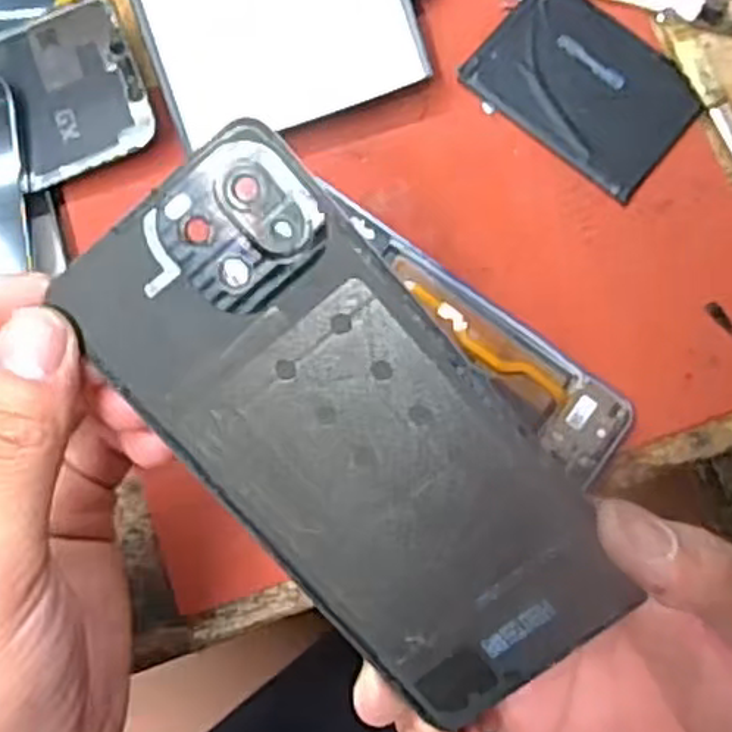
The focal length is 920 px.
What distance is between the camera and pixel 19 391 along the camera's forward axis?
21.8cm

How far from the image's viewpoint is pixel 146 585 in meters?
0.34

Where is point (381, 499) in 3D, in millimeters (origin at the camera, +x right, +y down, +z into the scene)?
(4, 34, 237)

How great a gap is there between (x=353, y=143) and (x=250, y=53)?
0.05 m

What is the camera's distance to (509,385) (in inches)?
13.47

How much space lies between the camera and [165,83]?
35.5 cm

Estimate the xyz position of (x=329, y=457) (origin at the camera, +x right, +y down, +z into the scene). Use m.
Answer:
(-0.009, 0.023, 0.233)

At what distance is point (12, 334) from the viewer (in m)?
0.22

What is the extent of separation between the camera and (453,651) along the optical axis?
24.5cm

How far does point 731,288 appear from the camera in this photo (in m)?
0.36

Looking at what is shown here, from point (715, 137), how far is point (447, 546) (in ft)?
0.74

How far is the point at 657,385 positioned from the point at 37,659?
0.775 ft

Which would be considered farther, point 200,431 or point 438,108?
point 438,108

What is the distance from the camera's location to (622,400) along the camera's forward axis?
13.48 inches

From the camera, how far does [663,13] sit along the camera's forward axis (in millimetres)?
371

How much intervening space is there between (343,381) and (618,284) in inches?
6.71

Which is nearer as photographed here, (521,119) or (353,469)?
(353,469)

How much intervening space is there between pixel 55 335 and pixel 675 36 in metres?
0.28

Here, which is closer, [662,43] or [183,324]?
[183,324]

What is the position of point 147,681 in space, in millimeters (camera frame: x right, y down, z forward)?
(-119, 171, 510)

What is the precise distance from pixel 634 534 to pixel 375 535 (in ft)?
0.21
